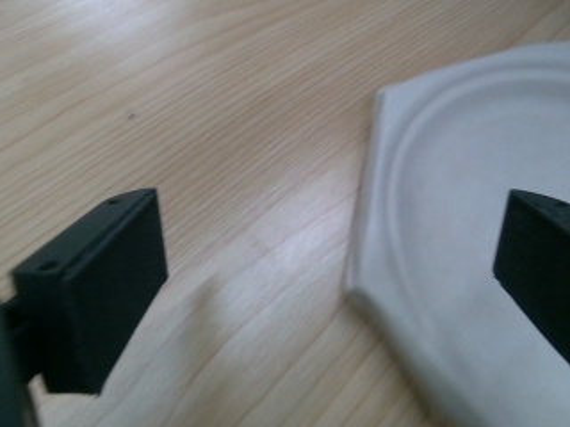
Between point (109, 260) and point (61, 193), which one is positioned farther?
point (61, 193)

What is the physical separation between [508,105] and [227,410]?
0.161m

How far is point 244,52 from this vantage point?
0.573 ft

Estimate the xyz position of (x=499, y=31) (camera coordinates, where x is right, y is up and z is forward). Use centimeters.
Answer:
(10.4, 8.8, 18.0)

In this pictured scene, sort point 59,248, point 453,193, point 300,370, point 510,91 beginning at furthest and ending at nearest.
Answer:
point 510,91
point 453,193
point 300,370
point 59,248

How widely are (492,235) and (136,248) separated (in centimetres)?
11.9

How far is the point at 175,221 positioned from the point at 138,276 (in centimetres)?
5.7

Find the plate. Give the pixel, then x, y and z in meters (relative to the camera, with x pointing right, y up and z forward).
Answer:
(499, 178), at (0.084, 0.014, 0.146)

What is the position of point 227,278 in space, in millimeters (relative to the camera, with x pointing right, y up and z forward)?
(-19, -22, 132)

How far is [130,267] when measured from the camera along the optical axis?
8.2 centimetres

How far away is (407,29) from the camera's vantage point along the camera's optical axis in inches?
7.12

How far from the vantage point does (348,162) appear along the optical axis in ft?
0.492

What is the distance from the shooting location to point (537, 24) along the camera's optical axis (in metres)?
0.182

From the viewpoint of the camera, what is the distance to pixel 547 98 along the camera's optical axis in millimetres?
162

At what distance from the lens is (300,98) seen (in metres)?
0.164

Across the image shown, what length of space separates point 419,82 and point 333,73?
0.037 meters

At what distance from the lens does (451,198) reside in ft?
0.467

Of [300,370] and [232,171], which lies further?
[232,171]
